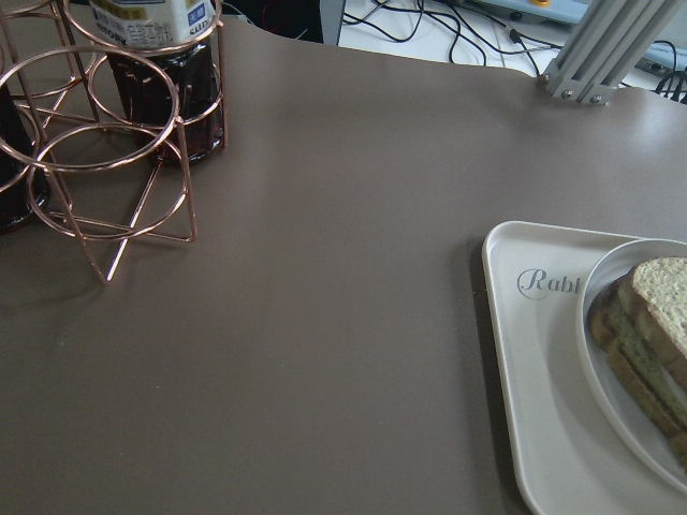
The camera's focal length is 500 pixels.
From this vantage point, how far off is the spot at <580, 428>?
Roughly 0.330 metres
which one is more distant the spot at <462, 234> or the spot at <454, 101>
The spot at <454, 101>
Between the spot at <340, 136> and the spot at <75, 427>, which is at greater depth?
The spot at <340, 136>
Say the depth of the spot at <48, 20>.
Roughly 0.425 metres
